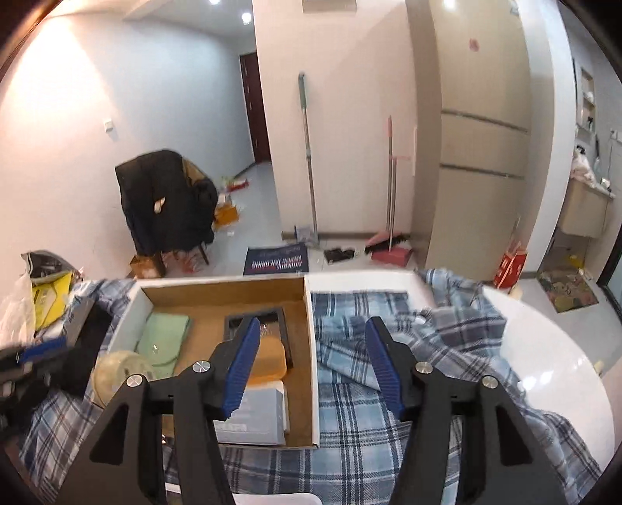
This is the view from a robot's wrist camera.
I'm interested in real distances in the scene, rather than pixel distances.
The straight-line distance between point column 396, row 119 and point column 198, row 228 is 1.4 meters.
Point column 381, row 236 is at a depth of 1.4 meters.
In this photo, of point column 232, row 293 and point column 266, row 97, the more distant one is point column 266, row 97.
From where the picture was taken, point column 396, row 119 is about 1.2 meters away.
The camera is separated from point column 280, row 248 by 1.7 meters.
Point column 381, row 236 lies at a distance from point column 112, row 317 of about 1.4 meters.
